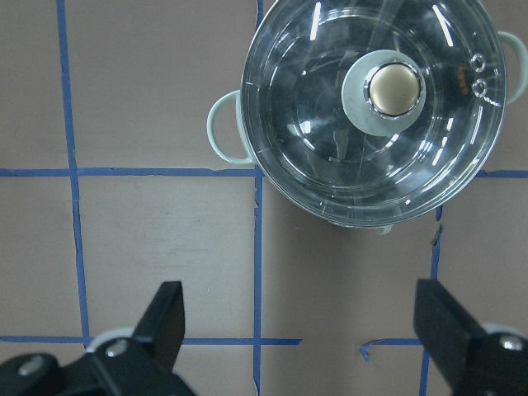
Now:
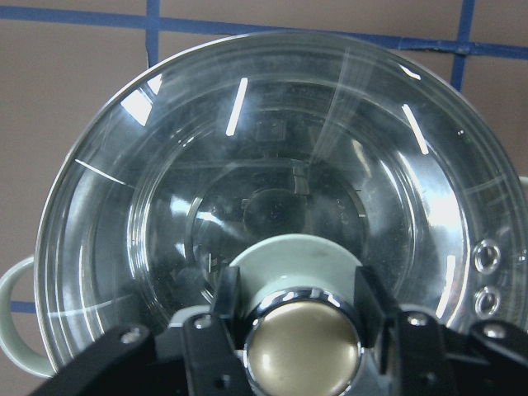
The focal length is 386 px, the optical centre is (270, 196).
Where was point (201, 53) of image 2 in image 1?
out of view
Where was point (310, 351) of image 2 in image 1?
[397, 87]
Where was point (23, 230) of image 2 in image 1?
[177, 118]
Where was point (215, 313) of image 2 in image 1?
on the gripper
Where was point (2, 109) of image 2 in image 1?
[163, 36]
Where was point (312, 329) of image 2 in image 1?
[397, 77]
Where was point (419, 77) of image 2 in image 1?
out of view
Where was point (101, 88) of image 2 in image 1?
[226, 18]
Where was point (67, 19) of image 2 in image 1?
out of view
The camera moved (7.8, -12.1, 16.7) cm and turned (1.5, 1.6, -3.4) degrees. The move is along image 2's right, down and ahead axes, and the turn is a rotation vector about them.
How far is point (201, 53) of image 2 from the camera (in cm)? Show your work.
Match in image 1: out of view, so can't triangulate
Depth ≈ 19.0 cm
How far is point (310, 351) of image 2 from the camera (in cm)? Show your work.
Match in image 1: (397, 87)
Lens distortion: small
With the camera's turn undone = (397, 87) rotated by (-1.5, -1.6, 3.4) degrees = (390, 106)
Disparity in y = 106 − 351 = -245 px
Pixels from centre = 106 − 196 = -90 px
Depth = (focal length × move down − pixels from centre × move ahead) ÷ disparity = (386 × (-12.1) − (-90) × 16.7) ÷ (-245) = (-4670.6 − (-1503)) ÷ (-245) = -3167.6 ÷ (-245) = 12.9 cm
